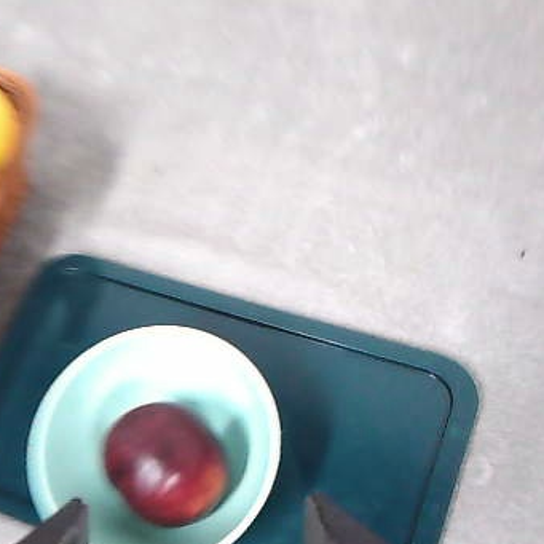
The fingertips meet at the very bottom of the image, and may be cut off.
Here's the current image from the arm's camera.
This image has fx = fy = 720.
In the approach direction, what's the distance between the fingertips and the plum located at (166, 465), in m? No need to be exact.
0.19

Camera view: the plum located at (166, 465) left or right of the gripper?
left

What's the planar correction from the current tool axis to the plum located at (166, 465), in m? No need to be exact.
left 0.01 and down 0.10

